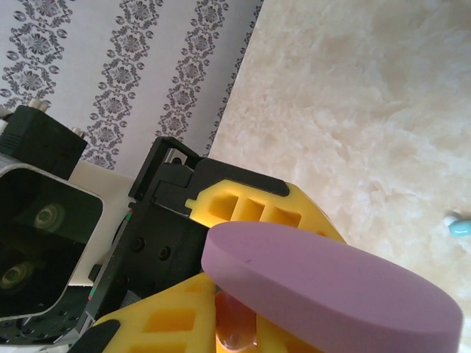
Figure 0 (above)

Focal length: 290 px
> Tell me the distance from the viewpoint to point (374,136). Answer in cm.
36.8
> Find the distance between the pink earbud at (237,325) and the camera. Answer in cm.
7.7
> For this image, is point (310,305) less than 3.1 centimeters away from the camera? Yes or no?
no
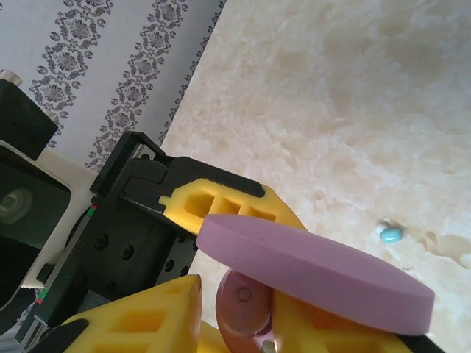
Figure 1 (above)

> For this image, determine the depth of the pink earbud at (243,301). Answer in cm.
9.3
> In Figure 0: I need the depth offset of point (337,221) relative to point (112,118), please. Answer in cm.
-18.2
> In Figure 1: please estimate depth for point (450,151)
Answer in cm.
30.3
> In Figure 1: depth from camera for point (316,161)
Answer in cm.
39.5
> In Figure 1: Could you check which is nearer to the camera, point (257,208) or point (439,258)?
point (257,208)
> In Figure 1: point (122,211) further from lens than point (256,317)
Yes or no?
yes
